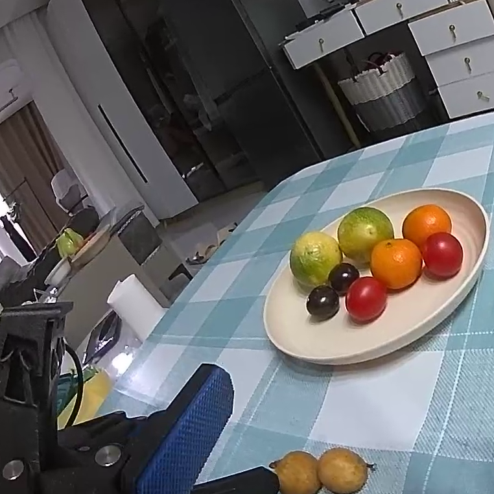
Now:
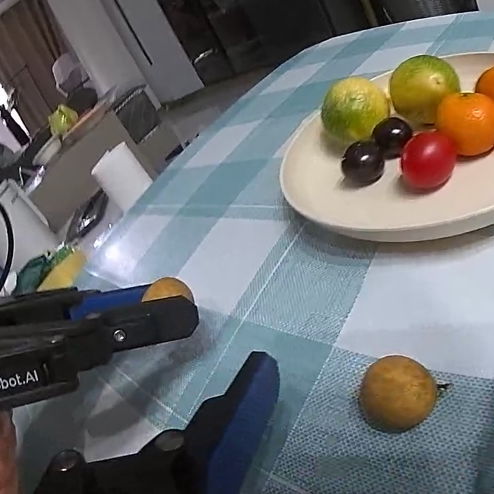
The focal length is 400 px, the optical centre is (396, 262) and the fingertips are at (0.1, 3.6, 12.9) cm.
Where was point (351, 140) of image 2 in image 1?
[313, 284]
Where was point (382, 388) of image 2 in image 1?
[331, 470]
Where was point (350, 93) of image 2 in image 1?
[308, 248]
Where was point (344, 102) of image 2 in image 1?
[304, 255]
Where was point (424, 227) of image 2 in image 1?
[364, 352]
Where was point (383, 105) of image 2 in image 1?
[335, 253]
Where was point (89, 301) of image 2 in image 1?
[140, 426]
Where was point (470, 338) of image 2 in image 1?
[393, 428]
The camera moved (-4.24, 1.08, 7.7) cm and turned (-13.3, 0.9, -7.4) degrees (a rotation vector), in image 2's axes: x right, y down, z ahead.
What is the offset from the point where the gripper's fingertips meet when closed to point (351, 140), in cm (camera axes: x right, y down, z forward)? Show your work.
Same point in image 1: (313, 284)
Lens distortion: small
With the camera's turn undone = (313, 284) rotated by (13.3, -0.9, 7.4) degrees = (309, 179)
Disparity in x = 309 - 351 = -42 px
Pixels from centre = 309 - 396 = -87 px
Depth = (focal length × move right - pixels from centre × move ahead) / disparity = (400 × (-4.24) - (-87) × 7.7) / (-42) = (-1696 - (-669.9)) / (-42) = -1026.1 / (-42) = 24.4 cm
Right of the camera ≈ -2.9 cm
Down from the camera ≈ -7.8 cm
From the fingertips = (right, down, depth) - fingertips = (-2.9, -7.8, 24.4) - (0.1, 3.6, 12.9) = (-3.0, -11.4, 11.5) cm
Between the fingers? no
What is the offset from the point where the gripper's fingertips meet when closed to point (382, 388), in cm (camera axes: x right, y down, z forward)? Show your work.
Same point in image 1: (331, 470)
Lens distortion: too large to triangulate
Depth by eye ≈ 12.6 cm
Right of the camera = (x - centre x) × depth / focal length = (382 - 396) × 12.6 / 400 = -0.4 cm
Down from the camera = (y - centre y) × depth / focal length = (388 - 262) × 12.6 / 400 = 4.0 cm
From the fingertips = (right, down, depth) - fingertips = (-0.4, 4.0, 12.6) - (0.1, 3.6, 12.9) = (-0.5, 0.4, -0.3) cm
Between the fingers? yes
